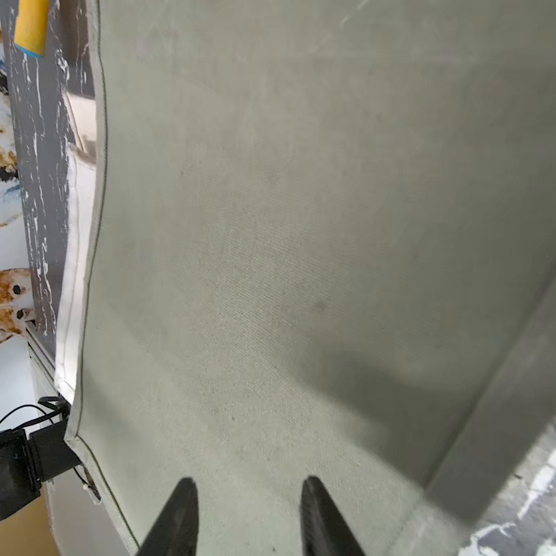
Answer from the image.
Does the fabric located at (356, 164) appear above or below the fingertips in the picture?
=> In the picture, the fabric located at (356, 164) is above the fingertips.
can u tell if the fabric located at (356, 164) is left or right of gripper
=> right
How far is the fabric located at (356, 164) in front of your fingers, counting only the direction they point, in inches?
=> 1.9 in ahead.
